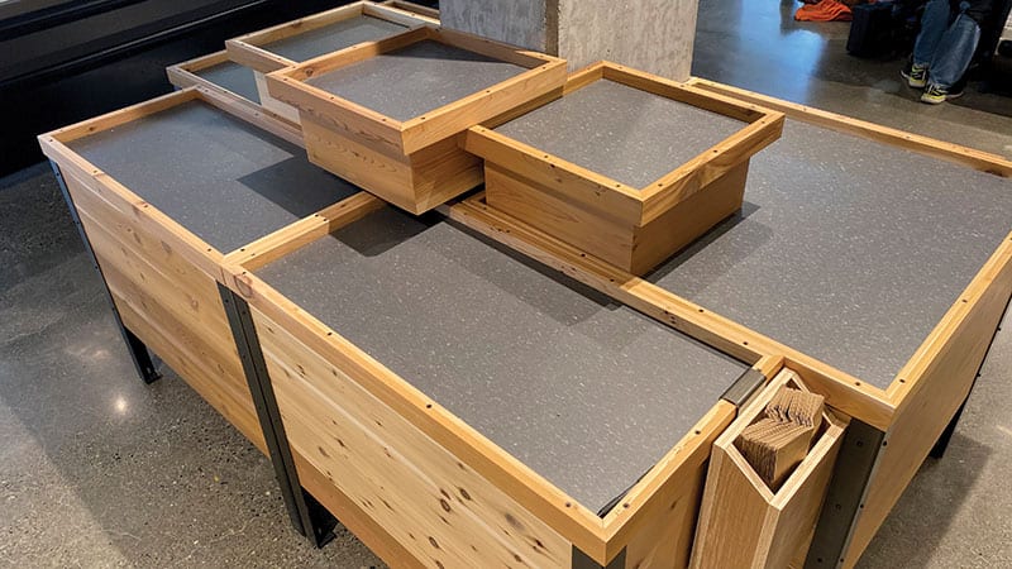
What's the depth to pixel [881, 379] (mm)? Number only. 1816
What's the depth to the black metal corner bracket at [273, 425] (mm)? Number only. 2341
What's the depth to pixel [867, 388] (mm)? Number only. 1781
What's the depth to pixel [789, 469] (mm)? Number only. 1734
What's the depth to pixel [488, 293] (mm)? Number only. 2077
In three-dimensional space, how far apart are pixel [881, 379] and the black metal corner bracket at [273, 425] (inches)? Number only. 49.9
